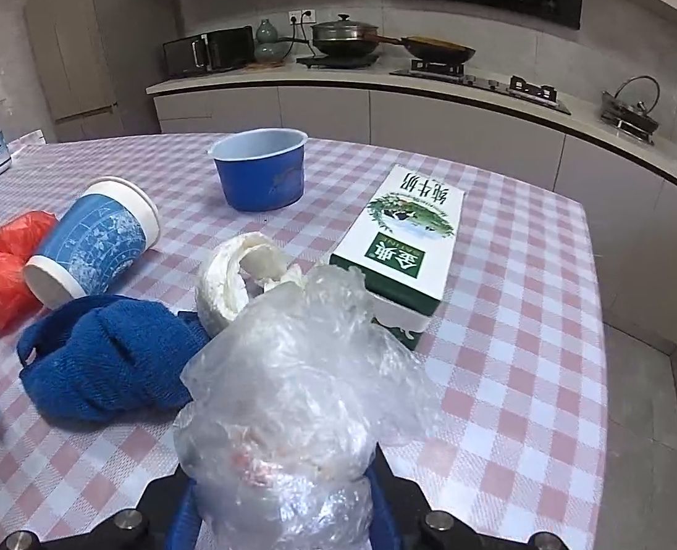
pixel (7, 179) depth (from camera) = 546 mm
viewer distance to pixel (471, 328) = 194 mm
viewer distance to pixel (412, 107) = 1345 mm
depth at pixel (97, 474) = 121 mm
